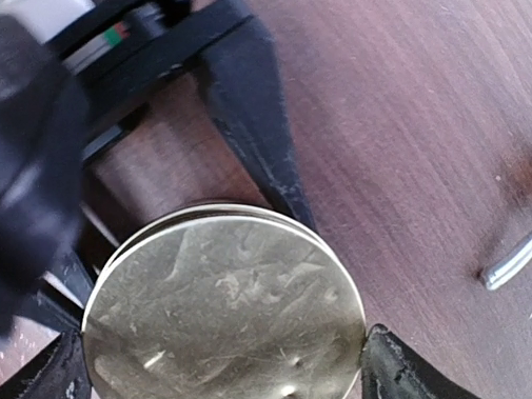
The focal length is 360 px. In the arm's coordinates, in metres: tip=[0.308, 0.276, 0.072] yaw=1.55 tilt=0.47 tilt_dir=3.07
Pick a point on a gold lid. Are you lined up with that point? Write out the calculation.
Gold lid: pixel (224, 312)
Where the gripper would land: (224, 351)
Gap right in the image: about 0.001 m
Gap up in the image: about 0.014 m
Image right, in the arm's axes = (cos(yaw), sin(yaw)) = (cos(1.55), sin(1.55)) = (0.021, 1.000)
Image up, in the arm's axes = (-sin(yaw), cos(yaw)) = (-1.000, 0.021)
Move = gap right * image right + gap up * image up = 0.001 * (0.021, 1.000) + 0.014 * (-1.000, 0.021) = (-0.014, 0.001) m
Target = tip + move = (0.308, 0.276) + (-0.014, 0.001) = (0.294, 0.277) m
Distance to move = sqrt((-0.014)^2 + 0.001^2) = 0.014 m
Lined up (within 0.02 m)? 0.014 < 0.02, so yes
